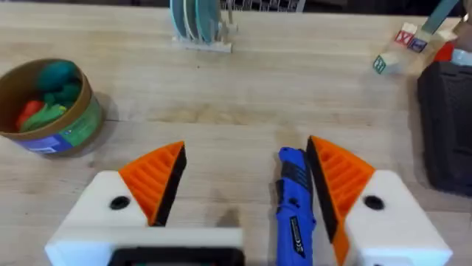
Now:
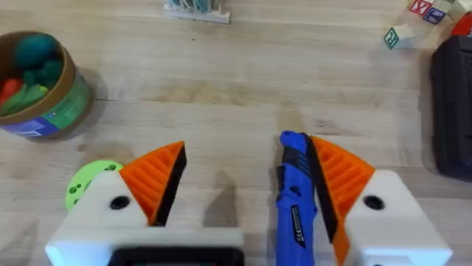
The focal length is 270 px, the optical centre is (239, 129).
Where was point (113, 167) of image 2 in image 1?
hidden
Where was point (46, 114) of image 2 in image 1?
[63, 131]
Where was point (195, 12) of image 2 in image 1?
[199, 43]
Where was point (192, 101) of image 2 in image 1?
[196, 121]
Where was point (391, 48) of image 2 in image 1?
[380, 73]
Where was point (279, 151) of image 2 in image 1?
[277, 167]
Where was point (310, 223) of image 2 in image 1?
[308, 235]
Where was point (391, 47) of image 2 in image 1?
[379, 72]
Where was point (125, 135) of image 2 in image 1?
[133, 153]
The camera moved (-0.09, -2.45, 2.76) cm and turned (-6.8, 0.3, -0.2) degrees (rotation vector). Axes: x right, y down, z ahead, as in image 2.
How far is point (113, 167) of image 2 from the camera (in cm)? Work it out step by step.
Match in image 1: hidden, so can't triangulate
Depth ≈ 39.0 cm
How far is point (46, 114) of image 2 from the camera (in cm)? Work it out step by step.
Match in image 1: (63, 131)
Lens distortion: small
Without the rotation = (63, 131) rotated by (6.8, -0.3, 0.2) degrees = (60, 98)
Shift in y = 98 - 114 = -16 px
Pixels from centre = 98 - 129 = -31 px
Depth = (focal length * move down - pixels from centre * move ahead) / shift = (270 * (-2.45) - (-31) * 2.76) / (-16) = (-661.5 - (-85.56)) / (-16) = -575.94 / (-16) = 36.0 cm
